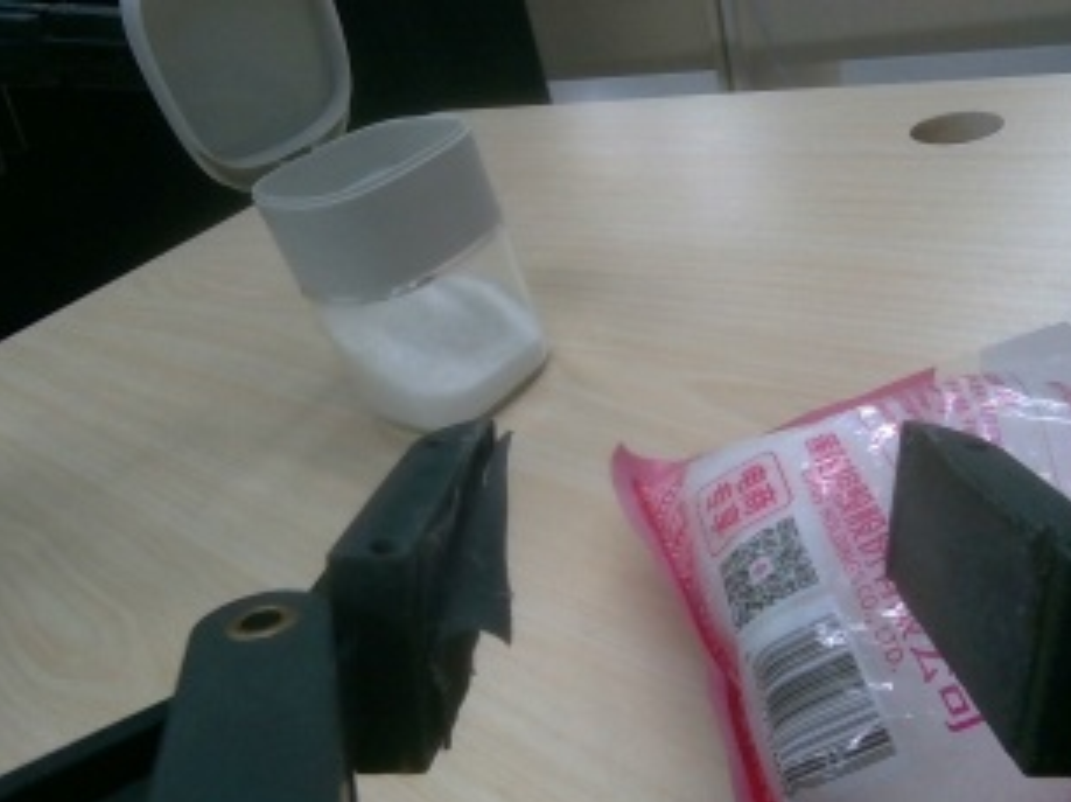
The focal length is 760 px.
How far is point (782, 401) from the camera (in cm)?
27.8
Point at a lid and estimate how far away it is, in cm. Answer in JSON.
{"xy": [243, 61], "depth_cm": 28.8}
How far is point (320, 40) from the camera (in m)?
0.308
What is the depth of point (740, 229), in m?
0.396
